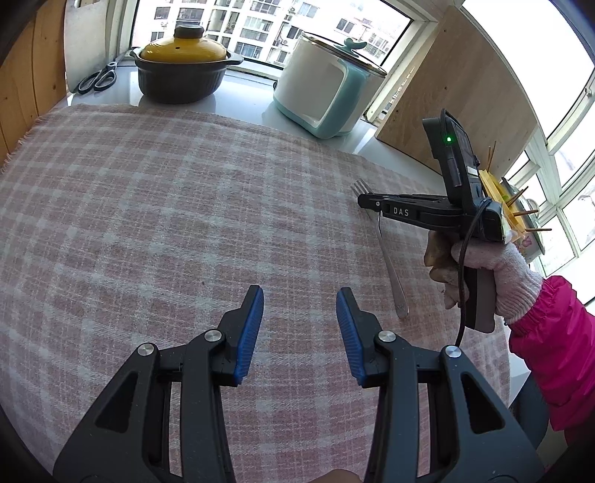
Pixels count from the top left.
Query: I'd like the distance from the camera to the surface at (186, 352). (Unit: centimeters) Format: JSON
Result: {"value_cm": 6.5}
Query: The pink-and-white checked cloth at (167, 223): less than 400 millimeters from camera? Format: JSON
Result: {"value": true}
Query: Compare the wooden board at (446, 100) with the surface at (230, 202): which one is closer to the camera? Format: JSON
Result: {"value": "surface at (230, 202)"}
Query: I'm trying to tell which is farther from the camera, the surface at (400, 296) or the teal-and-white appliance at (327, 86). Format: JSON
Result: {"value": "teal-and-white appliance at (327, 86)"}
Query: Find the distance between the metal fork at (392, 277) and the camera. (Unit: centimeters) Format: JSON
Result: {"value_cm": 25.6}
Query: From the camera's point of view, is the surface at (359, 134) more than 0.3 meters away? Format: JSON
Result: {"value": true}
